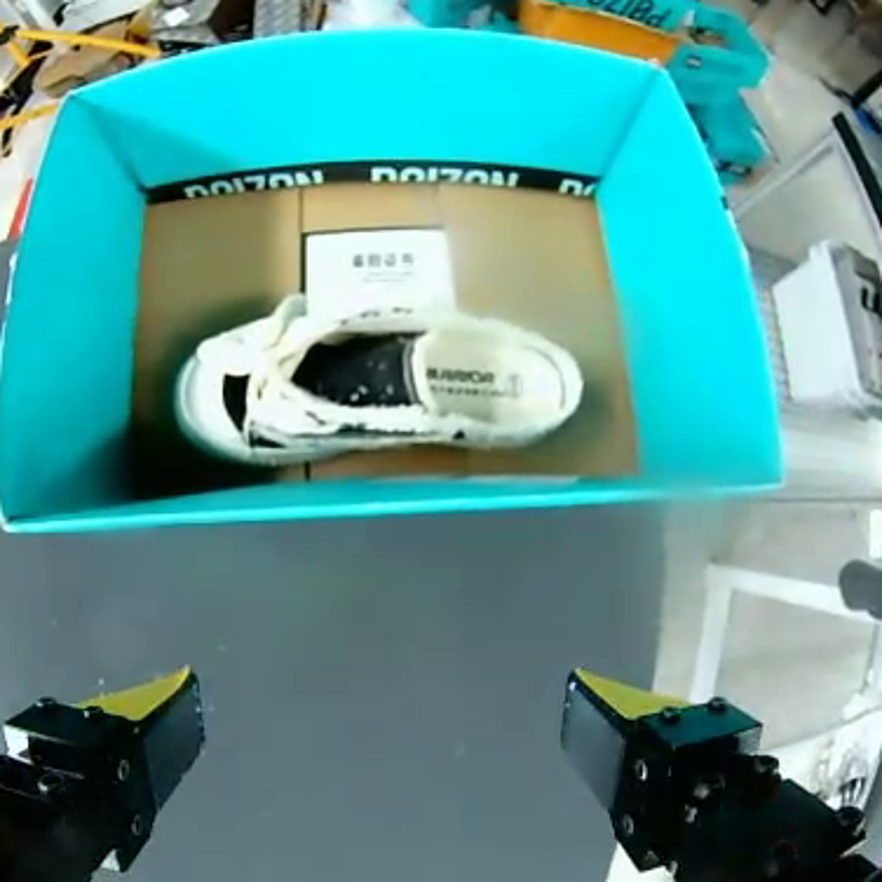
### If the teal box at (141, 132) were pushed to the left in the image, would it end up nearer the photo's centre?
no

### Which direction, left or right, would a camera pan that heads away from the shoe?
right

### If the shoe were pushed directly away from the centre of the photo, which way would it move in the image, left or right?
left

